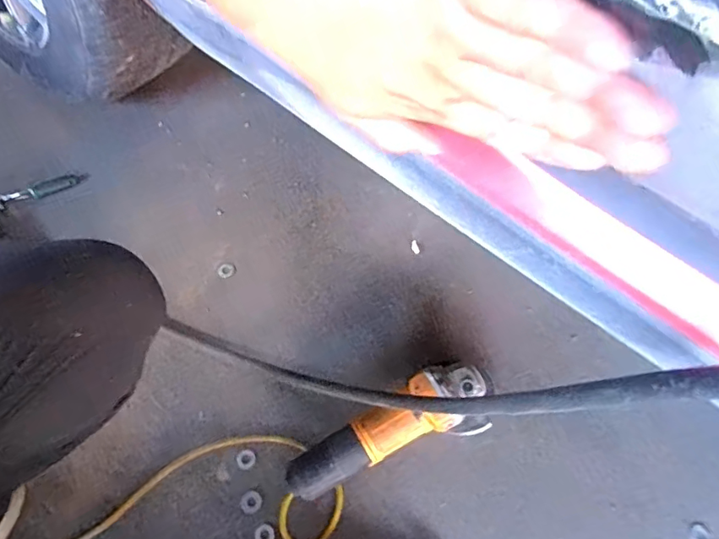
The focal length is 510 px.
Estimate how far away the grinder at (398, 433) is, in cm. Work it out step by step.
Edges: (287, 467), (491, 385)
Physical size ≈ 27.2 cm
Size in the image = √((491 - 287)² + (467 - 385)²) = 220 px
Depth = focal length · physical size / size in the image = 510 · 27.2 / 220 = 63.1 cm
